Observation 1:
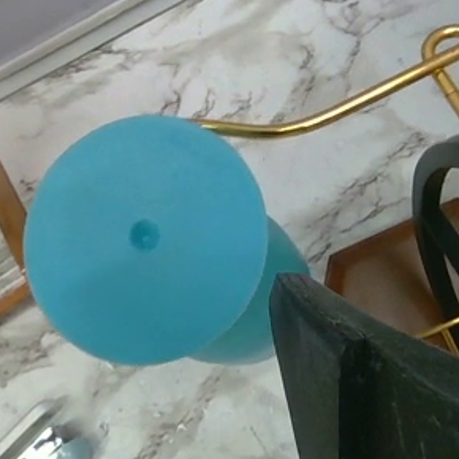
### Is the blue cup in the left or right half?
left

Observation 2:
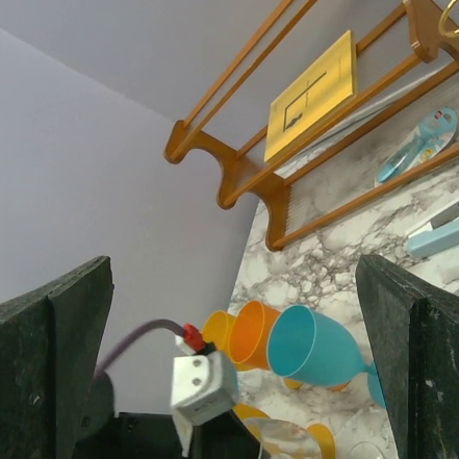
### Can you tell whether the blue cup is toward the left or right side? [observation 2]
right

